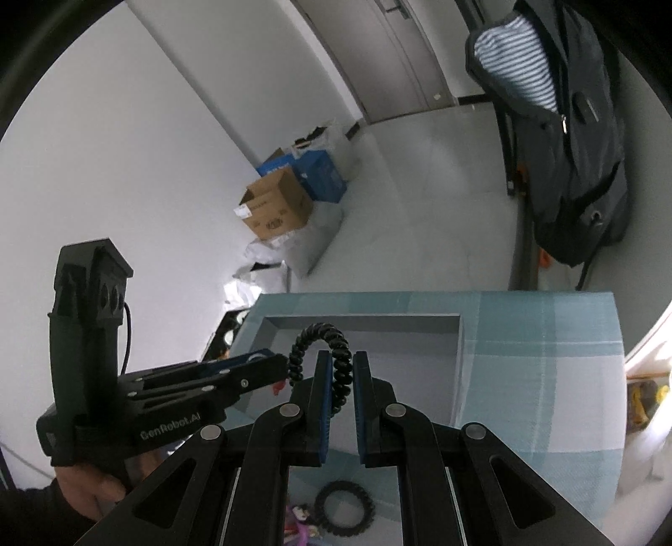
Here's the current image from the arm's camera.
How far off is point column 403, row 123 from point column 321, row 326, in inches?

Approximately 85.4 in

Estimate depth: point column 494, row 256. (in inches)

Approximately 27.8 in

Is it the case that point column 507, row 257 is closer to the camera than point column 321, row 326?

No

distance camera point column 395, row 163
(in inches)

Approximately 53.0 in

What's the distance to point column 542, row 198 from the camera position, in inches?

Approximately 11.0 in

